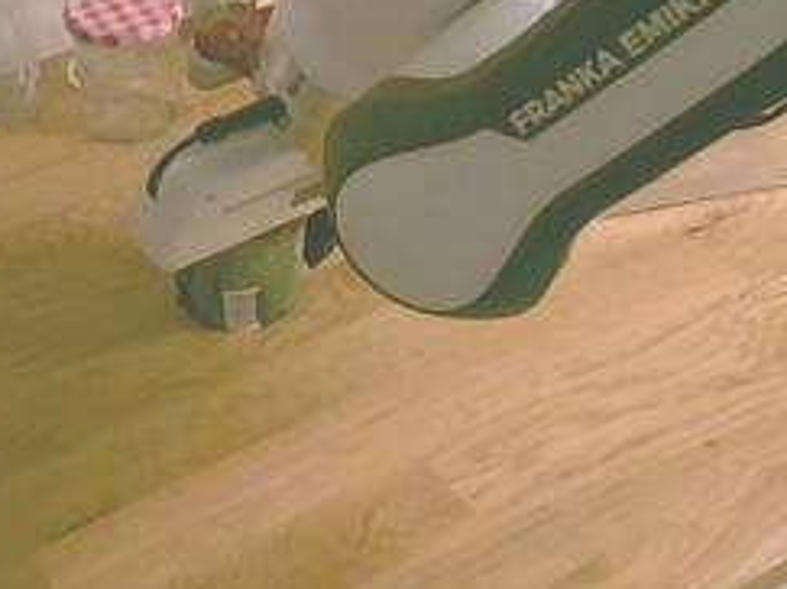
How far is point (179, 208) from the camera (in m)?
0.594
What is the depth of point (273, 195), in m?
0.630
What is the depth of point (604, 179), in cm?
40.2
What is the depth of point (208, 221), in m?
0.611
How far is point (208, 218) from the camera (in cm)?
60.8
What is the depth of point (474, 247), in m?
0.438
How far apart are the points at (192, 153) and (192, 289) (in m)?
0.154
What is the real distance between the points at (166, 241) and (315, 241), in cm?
17.7
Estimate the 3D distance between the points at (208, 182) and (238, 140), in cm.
2.6
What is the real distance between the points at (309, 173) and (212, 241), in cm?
6.0
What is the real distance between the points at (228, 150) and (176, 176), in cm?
2.7
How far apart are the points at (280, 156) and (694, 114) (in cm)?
25.1
